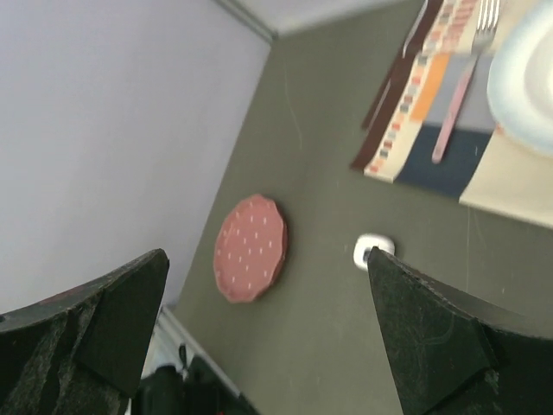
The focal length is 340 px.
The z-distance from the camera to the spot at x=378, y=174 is 47.9 centimetres.
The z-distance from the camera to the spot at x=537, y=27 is 35.0 centimetres.
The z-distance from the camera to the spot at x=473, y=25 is 43.7 centimetres.
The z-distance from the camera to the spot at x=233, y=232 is 68.4 centimetres.
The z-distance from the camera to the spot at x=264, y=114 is 74.8 centimetres.
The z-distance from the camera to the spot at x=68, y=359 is 7.6 centimetres.
